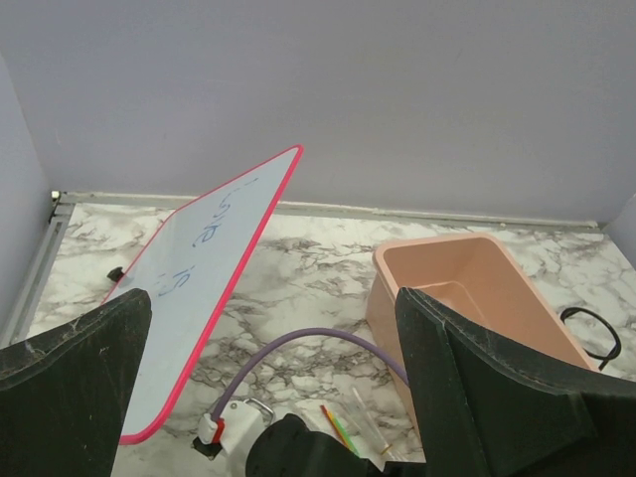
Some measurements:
[INFO] the spot at pixel (367, 173) distance from viewpoint: 821 millimetres
[INFO] the spot at pixel (482, 147) range from camera: 809 millimetres
[INFO] the spot at pixel (389, 436) vs the spot at pixel (282, 203) closest: the spot at pixel (389, 436)
[INFO] the spot at pixel (61, 130) range from camera: 673 millimetres
[INFO] the spot at pixel (389, 436) → the spot at pixel (482, 147) length: 535 millimetres
[INFO] farther item, the spot at pixel (308, 293) vs the spot at pixel (399, 237): the spot at pixel (399, 237)
[INFO] distance from the spot at pixel (282, 203) to the spot at pixel (308, 293): 216 millimetres
[INFO] measured distance the spot at pixel (61, 130) to the spot at pixel (399, 237): 622 millimetres
